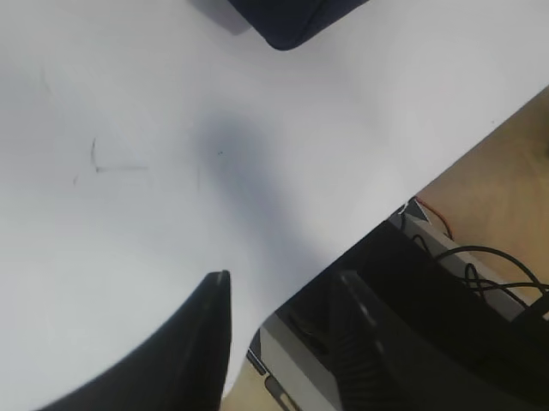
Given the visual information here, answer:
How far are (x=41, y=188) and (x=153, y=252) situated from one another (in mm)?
75

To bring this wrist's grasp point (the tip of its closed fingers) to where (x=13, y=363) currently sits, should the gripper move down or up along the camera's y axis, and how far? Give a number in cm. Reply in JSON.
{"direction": "down", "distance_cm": 6.6}

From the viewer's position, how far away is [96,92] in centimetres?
25.7

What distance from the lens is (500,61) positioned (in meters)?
0.328

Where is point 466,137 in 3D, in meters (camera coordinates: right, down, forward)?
(0.146, -0.041, 0.323)

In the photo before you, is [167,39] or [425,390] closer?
[425,390]

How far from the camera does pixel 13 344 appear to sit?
0.250 meters

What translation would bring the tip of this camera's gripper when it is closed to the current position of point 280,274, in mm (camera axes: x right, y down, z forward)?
(1, 21, 169)

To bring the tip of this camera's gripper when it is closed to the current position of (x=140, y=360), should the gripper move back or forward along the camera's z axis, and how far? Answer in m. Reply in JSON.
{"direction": "back", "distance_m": 0.045}

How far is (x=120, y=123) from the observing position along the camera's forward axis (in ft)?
0.857

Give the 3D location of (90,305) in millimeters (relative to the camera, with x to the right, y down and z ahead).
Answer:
(-112, 70, 260)

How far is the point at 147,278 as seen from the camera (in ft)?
0.878

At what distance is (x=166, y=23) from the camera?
0.266 metres

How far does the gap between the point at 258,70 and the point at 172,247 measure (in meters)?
0.128

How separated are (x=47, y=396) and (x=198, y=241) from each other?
0.127 metres

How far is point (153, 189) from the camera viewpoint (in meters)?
0.267

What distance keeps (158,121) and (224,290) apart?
0.612ft

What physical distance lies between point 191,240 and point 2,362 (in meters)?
0.129

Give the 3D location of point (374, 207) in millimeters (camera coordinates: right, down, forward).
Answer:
(72, 12, 305)

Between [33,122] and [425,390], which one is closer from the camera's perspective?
[425,390]

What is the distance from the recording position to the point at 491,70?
0.326 meters

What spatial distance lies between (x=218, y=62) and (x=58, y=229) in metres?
0.142

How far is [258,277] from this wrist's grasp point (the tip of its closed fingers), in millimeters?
167

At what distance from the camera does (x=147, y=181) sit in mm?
266
